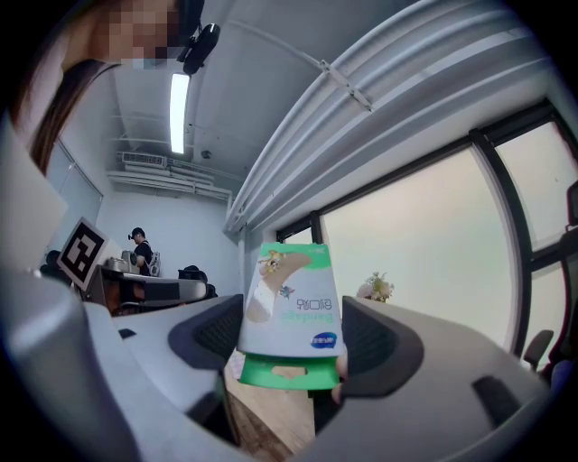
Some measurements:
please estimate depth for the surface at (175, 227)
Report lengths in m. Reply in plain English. Maybe 2.22 meters.
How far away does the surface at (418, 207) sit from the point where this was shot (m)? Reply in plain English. It's 0.80 meters away.
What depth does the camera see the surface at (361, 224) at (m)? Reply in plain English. It's about 1.21 meters away.
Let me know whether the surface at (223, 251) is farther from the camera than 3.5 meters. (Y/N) N.
